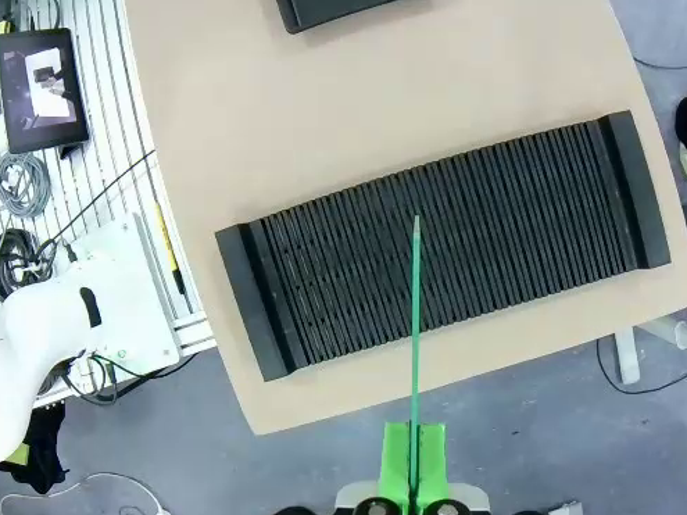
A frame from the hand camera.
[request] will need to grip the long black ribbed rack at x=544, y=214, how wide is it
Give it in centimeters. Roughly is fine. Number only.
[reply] 18
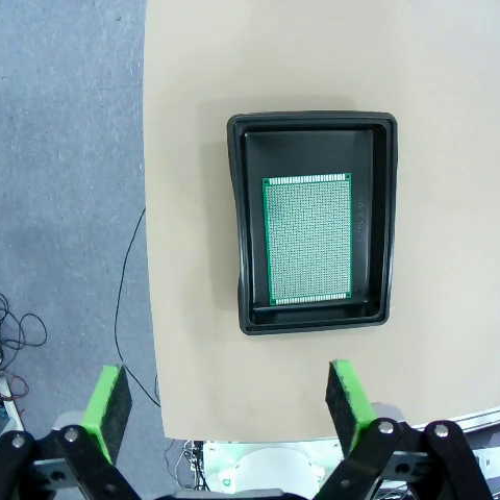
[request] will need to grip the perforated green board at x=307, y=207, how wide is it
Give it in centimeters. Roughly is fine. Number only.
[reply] 8
